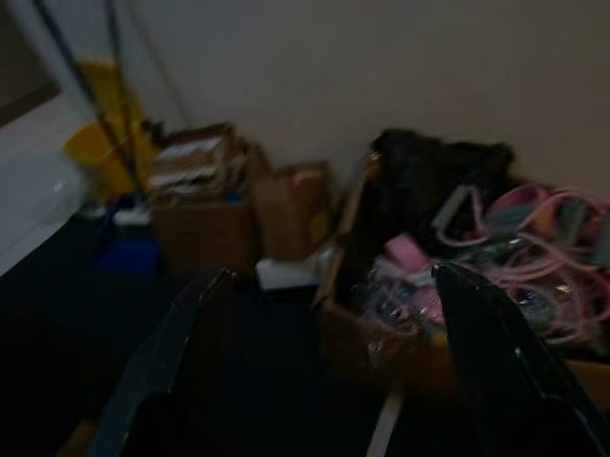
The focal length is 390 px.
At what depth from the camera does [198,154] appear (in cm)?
93.3

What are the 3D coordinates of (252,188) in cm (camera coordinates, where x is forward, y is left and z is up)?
(93.0, 13.4, 9.5)

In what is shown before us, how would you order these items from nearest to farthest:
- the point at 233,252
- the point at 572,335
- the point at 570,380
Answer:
the point at 570,380 → the point at 572,335 → the point at 233,252

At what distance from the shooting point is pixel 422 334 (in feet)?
1.930

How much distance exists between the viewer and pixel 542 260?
0.630 m

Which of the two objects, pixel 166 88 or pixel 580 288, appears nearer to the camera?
pixel 580 288

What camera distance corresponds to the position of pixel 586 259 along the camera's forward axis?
625 mm

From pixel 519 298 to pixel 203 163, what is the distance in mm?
713

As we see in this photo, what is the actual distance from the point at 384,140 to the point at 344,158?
205mm

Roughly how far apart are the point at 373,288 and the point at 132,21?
0.882 meters

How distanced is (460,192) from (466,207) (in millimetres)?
30

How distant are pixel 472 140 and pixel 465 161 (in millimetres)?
69

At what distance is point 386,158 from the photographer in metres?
0.793

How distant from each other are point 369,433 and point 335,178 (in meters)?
0.614

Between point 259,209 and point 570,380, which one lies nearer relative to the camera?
point 570,380

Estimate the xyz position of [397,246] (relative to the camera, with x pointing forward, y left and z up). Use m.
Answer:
(0.687, -0.157, -0.032)

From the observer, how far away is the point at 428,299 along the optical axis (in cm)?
58.7

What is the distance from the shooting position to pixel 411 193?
2.468 ft

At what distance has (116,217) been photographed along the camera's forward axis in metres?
1.274

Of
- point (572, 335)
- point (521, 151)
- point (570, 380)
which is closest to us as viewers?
point (570, 380)

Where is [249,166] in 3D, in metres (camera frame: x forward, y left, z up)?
(0.985, 0.149, 0.156)

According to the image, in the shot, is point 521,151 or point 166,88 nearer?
point 521,151

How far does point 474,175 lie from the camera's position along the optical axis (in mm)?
757
